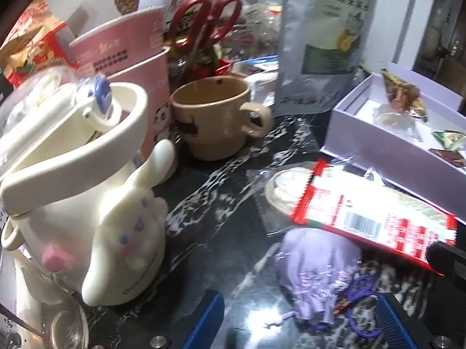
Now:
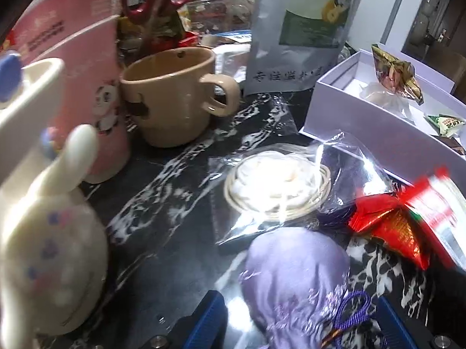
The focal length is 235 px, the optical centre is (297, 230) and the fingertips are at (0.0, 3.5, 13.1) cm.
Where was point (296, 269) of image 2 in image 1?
[317, 250]
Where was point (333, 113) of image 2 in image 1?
[347, 136]
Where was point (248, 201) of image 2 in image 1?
[290, 204]
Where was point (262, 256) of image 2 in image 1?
[293, 242]
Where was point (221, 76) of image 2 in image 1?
[257, 104]
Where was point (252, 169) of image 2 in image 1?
[289, 180]
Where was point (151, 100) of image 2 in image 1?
[200, 122]
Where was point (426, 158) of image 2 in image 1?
[428, 172]
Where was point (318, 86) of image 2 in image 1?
[334, 112]
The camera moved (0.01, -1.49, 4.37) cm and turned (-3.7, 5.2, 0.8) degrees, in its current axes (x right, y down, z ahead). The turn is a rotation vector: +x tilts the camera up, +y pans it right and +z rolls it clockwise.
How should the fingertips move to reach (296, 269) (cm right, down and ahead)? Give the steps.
In image 1: (317, 250)
Lens distortion: small
Without the rotation = (317, 250) rotated by (3.7, -5.2, -0.8) degrees = (296, 235)
Shift in y = 235 - 269 = -34 px
Pixels from centre = 235 - 230 = 5 px
Depth = (focal length × move down - pixels from centre × move ahead) / shift = (235 × (-1.49) - 5 × 4.37) / (-34) = (-350.15 - 21.85) / (-34) = -372 / (-34) = 10.9 cm
Right of the camera = (x - centre x) × depth / focal length = (296 - 297) × 10.9 / 235 = 0.0 cm
Down from the camera = (y - centre y) × depth / focal length = (269 - 230) × 10.9 / 235 = 1.8 cm
From the fingertips = (right, down, depth) - fingertips = (0.0, 1.8, 10.9) - (0.0, 3.5, 13.1) = (0.0, -1.7, -2.2) cm
If I closed now, would that point be between the fingertips? no
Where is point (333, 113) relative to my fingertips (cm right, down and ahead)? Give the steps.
In image 1: (347, 136)
Lens distortion: too large to triangulate
Depth ≈ 18.3 cm
Right of the camera ≈ 3.1 cm
Down from the camera ≈ -10.1 cm
From the fingertips = (right, down, depth) - fingertips = (3.1, -10.1, 18.3) - (0.0, 3.5, 13.1) = (3.1, -13.6, 5.2) cm
If I closed now, would that point be between the fingertips? no
